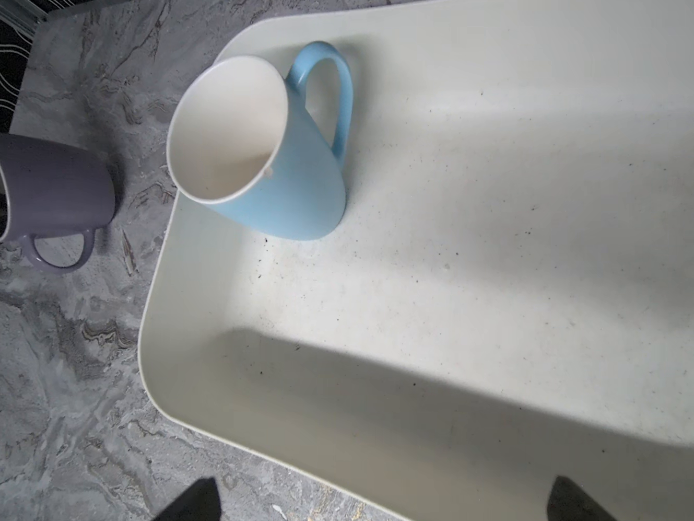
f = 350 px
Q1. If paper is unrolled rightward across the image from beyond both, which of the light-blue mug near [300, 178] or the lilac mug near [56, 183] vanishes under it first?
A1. the lilac mug

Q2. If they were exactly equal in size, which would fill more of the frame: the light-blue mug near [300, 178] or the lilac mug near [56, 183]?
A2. the light-blue mug

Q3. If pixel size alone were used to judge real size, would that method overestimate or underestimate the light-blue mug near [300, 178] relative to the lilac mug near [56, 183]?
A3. overestimate

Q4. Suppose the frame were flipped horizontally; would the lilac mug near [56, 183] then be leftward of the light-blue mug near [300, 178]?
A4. no

